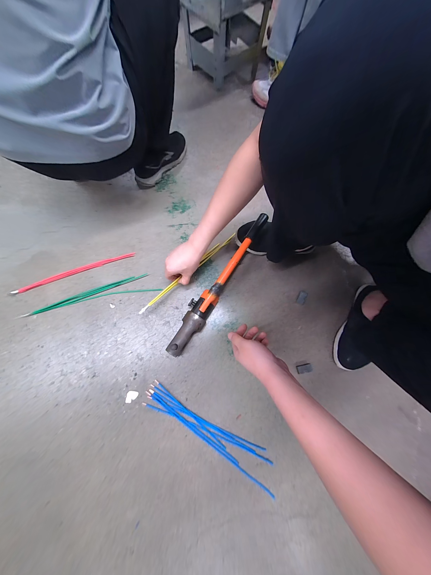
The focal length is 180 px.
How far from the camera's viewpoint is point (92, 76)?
341mm

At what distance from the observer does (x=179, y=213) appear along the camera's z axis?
669 millimetres

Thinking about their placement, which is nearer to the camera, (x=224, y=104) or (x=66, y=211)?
(x=66, y=211)

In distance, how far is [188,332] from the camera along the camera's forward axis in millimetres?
504

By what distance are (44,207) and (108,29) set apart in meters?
0.550

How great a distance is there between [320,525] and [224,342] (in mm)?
488

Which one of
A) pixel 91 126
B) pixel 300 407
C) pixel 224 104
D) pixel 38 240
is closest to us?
pixel 300 407

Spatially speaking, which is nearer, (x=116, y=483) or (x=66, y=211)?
(x=116, y=483)

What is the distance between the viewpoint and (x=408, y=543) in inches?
6.34

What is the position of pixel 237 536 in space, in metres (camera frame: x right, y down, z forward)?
(0.055, 0.608, 0.450)

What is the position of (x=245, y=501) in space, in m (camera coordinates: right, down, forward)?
(0.075, 0.536, 0.462)

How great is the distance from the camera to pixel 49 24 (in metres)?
0.285

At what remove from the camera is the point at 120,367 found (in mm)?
536

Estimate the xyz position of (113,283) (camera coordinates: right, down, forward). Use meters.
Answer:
(-0.328, -0.012, 0.591)

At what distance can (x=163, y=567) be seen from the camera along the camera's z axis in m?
0.434

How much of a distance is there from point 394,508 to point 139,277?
0.646 m

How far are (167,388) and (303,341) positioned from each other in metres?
0.431

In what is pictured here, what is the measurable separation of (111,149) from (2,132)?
215mm

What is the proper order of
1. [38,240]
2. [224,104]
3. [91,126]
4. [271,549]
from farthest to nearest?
1. [224,104]
2. [38,240]
3. [271,549]
4. [91,126]

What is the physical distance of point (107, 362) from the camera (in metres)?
0.539

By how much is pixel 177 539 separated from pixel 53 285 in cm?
76.1

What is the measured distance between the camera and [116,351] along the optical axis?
546 millimetres

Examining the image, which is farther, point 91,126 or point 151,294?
point 151,294
